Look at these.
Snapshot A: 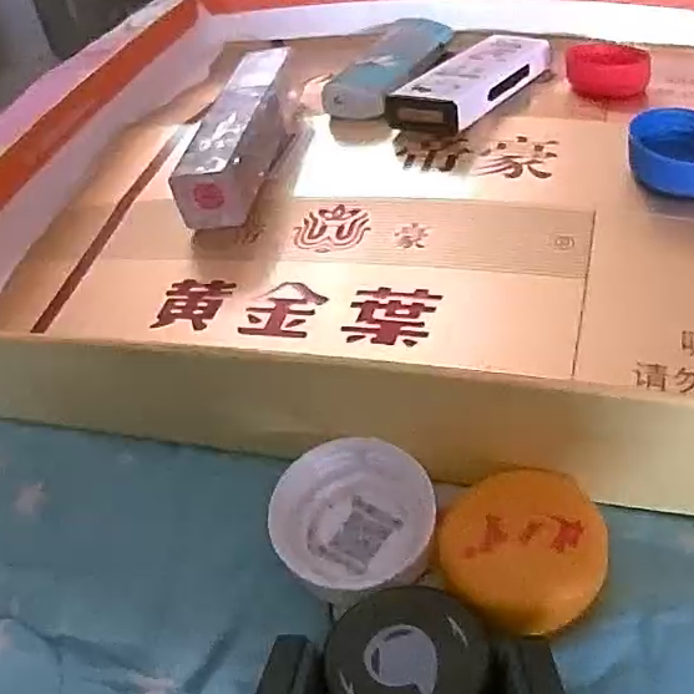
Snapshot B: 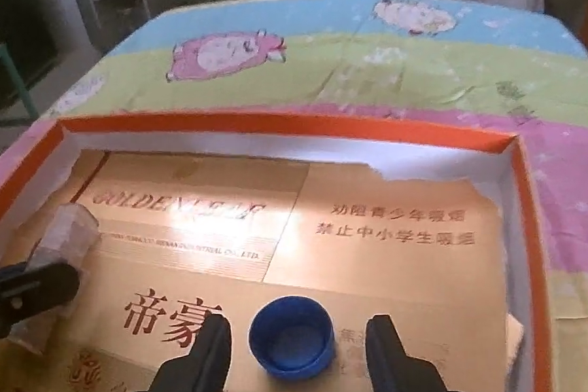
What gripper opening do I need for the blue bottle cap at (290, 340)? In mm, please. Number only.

31

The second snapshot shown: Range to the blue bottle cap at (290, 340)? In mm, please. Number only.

145

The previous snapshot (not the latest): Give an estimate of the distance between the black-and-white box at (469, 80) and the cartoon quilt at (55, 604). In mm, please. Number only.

192

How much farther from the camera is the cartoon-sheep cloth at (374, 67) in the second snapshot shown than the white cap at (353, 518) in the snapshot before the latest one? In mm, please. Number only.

165

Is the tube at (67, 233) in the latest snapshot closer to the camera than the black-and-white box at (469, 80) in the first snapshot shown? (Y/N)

Y

